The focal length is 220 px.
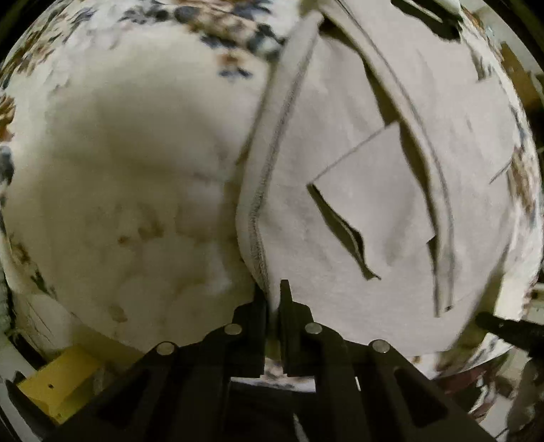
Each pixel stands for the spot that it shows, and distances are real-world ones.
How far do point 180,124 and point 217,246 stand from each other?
0.065 m

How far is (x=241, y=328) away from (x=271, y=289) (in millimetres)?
26

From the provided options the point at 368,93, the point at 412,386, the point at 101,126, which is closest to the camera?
the point at 412,386

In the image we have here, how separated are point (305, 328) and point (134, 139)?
0.388ft

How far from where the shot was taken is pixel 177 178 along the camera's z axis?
0.322 feet

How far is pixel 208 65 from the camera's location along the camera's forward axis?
9.6 centimetres

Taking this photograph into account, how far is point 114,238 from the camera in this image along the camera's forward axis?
0.304 feet

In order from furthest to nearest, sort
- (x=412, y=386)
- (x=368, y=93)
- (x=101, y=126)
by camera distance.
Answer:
(x=368, y=93) → (x=101, y=126) → (x=412, y=386)

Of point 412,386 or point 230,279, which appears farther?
point 230,279

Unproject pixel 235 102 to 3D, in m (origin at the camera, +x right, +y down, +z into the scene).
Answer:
(-0.018, -0.060, 0.097)

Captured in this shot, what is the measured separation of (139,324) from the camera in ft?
0.312

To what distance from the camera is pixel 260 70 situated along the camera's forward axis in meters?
0.097

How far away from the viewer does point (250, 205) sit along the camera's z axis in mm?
96

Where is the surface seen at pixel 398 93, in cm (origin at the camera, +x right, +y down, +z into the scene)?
(9.5, -9.7, 12.3)

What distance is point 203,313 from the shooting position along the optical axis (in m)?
0.101

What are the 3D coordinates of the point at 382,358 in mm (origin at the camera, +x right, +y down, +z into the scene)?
(37, 45, 54)

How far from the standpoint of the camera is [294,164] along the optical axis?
101mm

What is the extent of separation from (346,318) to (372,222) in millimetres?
58

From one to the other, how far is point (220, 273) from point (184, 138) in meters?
0.069

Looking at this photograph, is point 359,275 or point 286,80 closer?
point 286,80

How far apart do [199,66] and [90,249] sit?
119 millimetres

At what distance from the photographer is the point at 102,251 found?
3.59 inches

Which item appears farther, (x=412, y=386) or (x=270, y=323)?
(x=270, y=323)
